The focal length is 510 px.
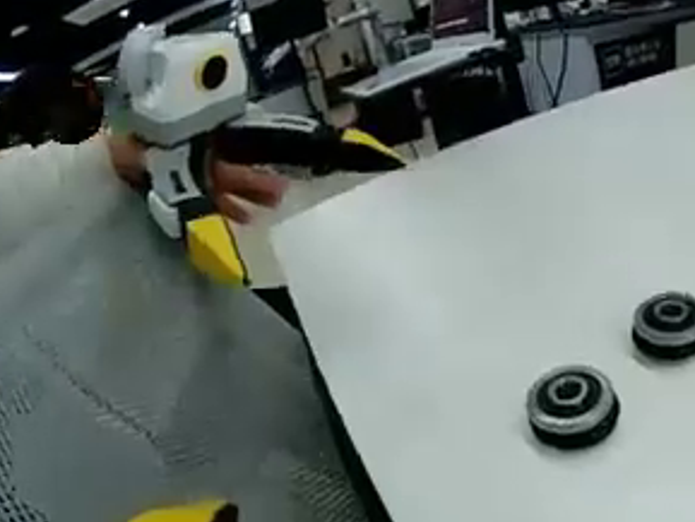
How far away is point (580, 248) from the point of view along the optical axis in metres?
0.362

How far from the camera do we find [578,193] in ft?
1.466

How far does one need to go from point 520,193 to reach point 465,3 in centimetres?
56.0

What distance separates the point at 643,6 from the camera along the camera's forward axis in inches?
80.89

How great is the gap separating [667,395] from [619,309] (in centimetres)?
8.3

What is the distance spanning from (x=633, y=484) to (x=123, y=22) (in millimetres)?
6441

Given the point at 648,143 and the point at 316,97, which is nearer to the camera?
the point at 648,143

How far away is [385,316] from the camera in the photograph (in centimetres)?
38.9

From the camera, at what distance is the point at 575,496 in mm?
190

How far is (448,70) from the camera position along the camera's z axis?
844 millimetres

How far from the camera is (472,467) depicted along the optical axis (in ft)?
0.759

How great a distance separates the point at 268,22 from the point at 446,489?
12.628 feet

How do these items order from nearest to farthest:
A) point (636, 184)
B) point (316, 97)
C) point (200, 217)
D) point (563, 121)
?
1. point (200, 217)
2. point (636, 184)
3. point (563, 121)
4. point (316, 97)

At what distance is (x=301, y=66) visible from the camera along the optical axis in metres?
3.872

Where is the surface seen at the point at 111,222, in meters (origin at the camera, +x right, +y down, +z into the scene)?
(-0.166, -0.026, 0.326)

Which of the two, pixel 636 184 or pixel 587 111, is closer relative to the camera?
pixel 636 184

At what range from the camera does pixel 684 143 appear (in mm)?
464

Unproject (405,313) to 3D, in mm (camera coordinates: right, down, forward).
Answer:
(43, 40, 381)

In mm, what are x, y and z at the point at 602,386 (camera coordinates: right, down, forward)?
(122, 62, 220)

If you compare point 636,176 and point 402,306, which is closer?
point 402,306

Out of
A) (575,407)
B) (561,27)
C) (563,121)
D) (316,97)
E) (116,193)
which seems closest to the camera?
(575,407)

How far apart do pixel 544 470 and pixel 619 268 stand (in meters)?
0.176

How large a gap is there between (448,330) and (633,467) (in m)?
0.168
